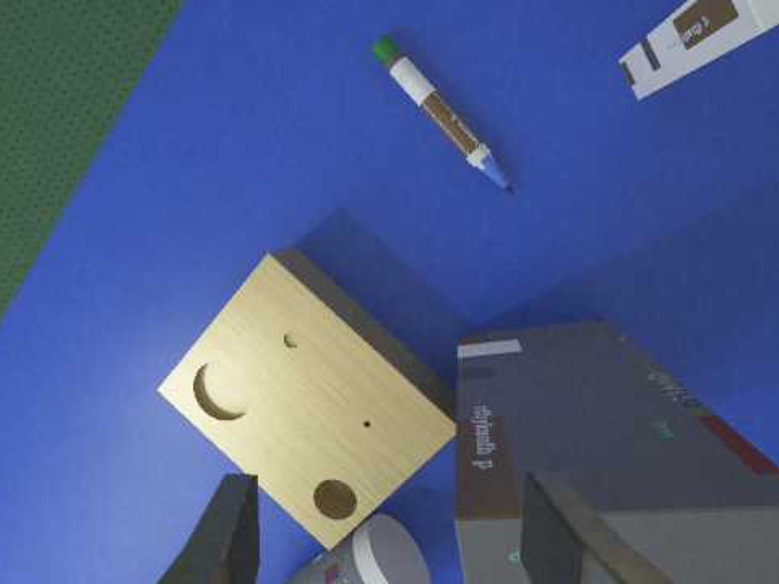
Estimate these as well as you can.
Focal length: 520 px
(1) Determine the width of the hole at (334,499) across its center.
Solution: Roughly 3.0 centimeters
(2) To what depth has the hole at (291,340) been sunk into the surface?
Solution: Roughly 0.3 centimeters
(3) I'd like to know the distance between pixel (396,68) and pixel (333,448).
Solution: Roughly 24.9 centimeters
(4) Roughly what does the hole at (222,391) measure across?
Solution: Roughly 4.4 centimeters
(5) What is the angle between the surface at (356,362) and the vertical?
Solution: Roughly 90 degrees
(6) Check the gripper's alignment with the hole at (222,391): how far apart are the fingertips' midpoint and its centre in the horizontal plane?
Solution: Roughly 15.1 centimeters
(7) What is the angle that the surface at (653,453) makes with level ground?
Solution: Roughly 90 degrees
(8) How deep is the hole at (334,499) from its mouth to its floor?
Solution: Roughly 2.2 centimeters
